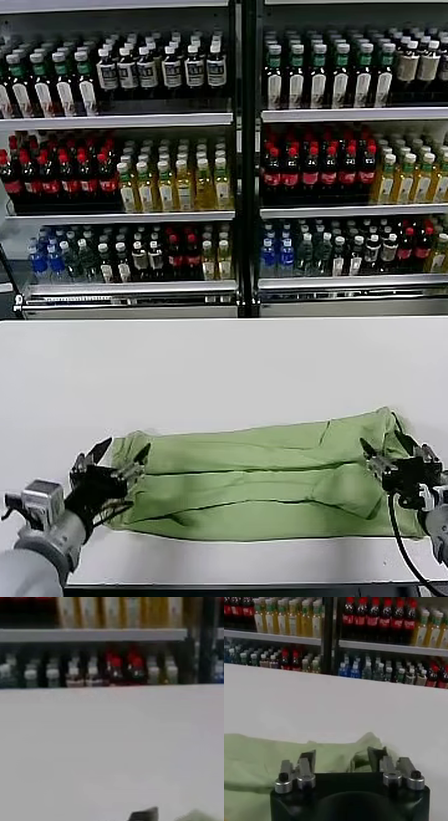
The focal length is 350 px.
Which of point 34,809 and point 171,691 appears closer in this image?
point 34,809

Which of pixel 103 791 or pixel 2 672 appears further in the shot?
pixel 2 672

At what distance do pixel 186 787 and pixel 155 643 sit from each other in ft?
3.916

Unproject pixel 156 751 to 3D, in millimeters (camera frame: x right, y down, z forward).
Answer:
(53, 50, 417)

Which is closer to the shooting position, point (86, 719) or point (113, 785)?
point (113, 785)

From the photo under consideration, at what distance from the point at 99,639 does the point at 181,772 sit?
935 mm

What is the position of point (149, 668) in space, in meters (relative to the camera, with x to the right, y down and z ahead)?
(0.145, -0.153, 1.331)

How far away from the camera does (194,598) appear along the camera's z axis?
3.779 feet

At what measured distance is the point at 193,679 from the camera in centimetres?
124.4

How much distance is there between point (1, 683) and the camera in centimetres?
132.9

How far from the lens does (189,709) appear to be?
1.678 feet

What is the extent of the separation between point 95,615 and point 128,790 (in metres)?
0.975

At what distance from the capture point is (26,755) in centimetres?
42.5

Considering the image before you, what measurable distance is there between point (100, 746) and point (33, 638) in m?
0.892

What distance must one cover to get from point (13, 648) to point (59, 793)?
4.011ft

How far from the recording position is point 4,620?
49.72 inches

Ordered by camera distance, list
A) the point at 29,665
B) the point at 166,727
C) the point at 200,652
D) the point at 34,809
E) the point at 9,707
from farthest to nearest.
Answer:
the point at 29,665, the point at 200,652, the point at 9,707, the point at 166,727, the point at 34,809

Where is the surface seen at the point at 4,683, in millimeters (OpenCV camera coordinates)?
(-355, -83, 1324)

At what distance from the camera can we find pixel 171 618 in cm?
124.9

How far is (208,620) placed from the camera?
114.6 cm

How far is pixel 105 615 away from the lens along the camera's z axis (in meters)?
1.250

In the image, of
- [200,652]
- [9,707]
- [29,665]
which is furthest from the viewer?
[29,665]

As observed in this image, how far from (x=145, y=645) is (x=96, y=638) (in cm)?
29.4
